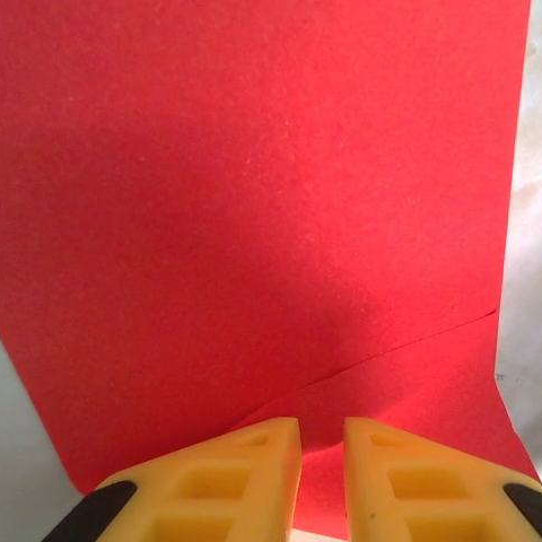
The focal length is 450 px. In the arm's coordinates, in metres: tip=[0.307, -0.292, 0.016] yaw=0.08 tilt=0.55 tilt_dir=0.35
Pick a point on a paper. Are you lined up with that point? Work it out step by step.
Paper: at (244, 203)
Going straight down, the gripper lands at: (317, 434)
Error right in the image ≈ -0.014 m
Error up in the image ≈ 0.050 m
Image right, in the arm's axes = (cos(yaw), sin(yaw)) = (cos(0.08), sin(0.08)) = (0.997, 0.080)
Image up, in the arm's axes = (-sin(yaw), cos(yaw)) = (-0.080, 0.997)
Move = error right · image right + error up · image up = -0.014 · (0.997, 0.080) + 0.050 · (-0.080, 0.997) = (-0.018, 0.049) m
Target = tip + move = (0.307, -0.292) + (-0.018, 0.049) = (0.289, -0.243) m
Length of the move = √((-0.018)² + 0.049²) = 0.052 m
Lined up (within 0.02 m)? 0.052 ≥ 0.02, so no
